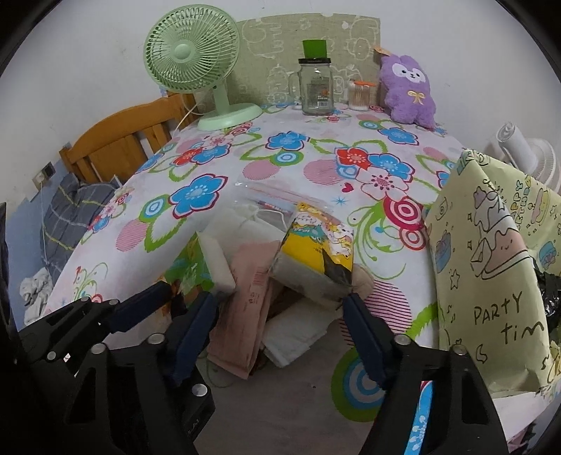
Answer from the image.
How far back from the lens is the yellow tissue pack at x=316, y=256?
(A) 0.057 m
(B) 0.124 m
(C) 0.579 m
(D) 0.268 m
(B) 0.124 m
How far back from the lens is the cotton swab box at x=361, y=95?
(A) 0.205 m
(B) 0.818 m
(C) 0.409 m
(C) 0.409 m
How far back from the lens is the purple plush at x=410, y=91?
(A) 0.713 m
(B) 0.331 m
(B) 0.331 m
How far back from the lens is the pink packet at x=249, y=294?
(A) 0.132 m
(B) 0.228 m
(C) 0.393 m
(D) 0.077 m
(A) 0.132 m
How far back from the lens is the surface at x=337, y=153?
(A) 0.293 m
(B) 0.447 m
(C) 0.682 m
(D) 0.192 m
(A) 0.293 m
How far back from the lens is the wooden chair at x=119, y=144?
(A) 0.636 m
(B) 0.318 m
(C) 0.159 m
(A) 0.636 m
